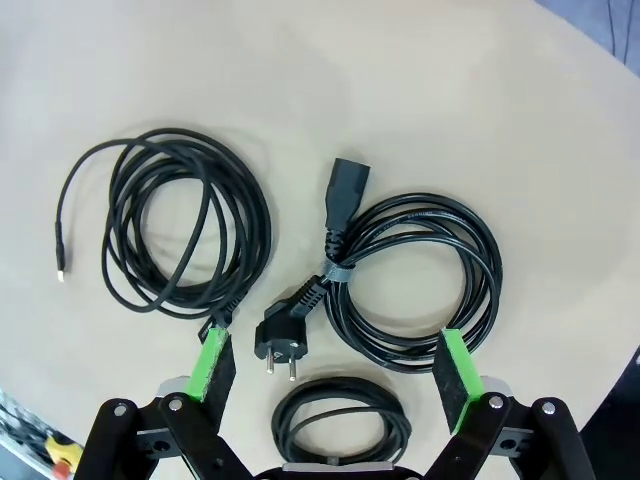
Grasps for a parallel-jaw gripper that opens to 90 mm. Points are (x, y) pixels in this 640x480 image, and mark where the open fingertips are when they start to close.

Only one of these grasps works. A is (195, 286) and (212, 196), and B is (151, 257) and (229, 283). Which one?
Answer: B

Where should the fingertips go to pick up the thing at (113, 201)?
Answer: [[161, 248], [249, 238]]

